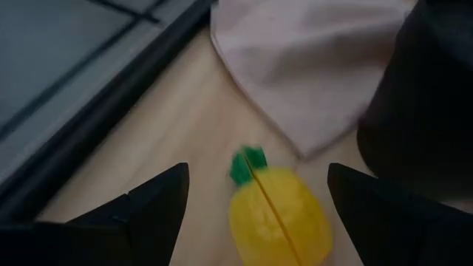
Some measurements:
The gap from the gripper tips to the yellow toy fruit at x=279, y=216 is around 2 centimetres.
